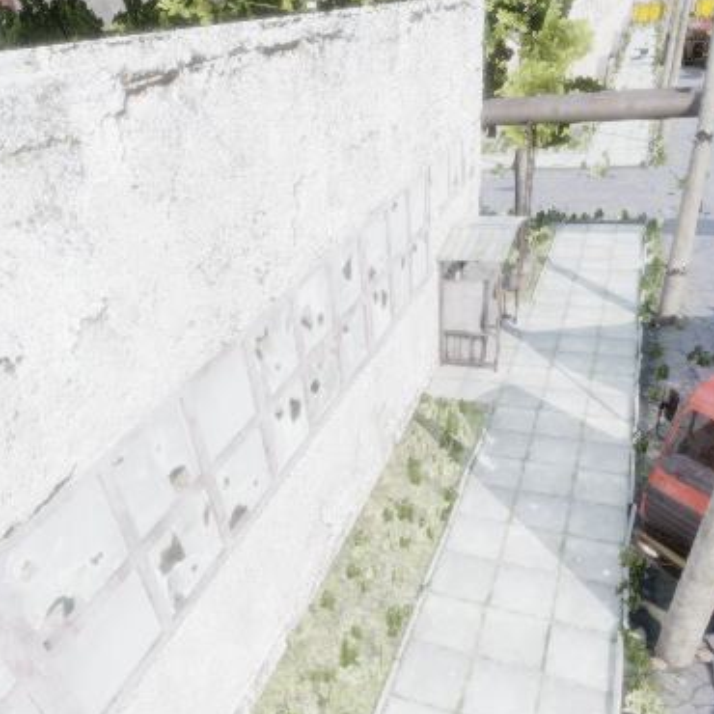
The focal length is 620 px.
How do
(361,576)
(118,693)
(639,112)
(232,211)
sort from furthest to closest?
1. (639,112)
2. (361,576)
3. (232,211)
4. (118,693)

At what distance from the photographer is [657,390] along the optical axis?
1479 centimetres

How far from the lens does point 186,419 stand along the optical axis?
6.56 m

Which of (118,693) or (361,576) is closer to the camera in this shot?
(118,693)

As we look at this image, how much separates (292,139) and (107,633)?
811 centimetres

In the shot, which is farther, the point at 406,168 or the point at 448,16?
the point at 448,16

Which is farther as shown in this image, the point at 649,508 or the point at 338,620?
the point at 338,620

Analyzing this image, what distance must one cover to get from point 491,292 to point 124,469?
35.7 feet

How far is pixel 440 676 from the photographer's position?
8.56 metres

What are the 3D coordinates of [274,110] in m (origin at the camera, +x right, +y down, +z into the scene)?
(-0.98, -2.82, 7.71)

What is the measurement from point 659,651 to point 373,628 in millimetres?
4195

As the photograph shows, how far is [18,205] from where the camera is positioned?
4.47 metres

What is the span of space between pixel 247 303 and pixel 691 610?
685 cm

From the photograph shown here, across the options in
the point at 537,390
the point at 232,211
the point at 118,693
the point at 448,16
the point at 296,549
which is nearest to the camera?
the point at 118,693

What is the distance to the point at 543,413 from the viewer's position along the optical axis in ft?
47.1

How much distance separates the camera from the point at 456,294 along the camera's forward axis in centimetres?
1605

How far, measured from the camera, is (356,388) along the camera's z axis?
1106 centimetres

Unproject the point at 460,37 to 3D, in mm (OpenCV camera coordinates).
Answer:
(2295, -7054, 15199)

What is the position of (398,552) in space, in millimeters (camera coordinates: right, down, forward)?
(745, 3585, 10841)

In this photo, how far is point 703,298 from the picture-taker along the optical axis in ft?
62.1

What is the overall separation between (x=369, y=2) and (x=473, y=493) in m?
17.2

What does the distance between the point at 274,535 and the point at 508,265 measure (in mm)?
16582

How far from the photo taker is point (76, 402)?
502 cm
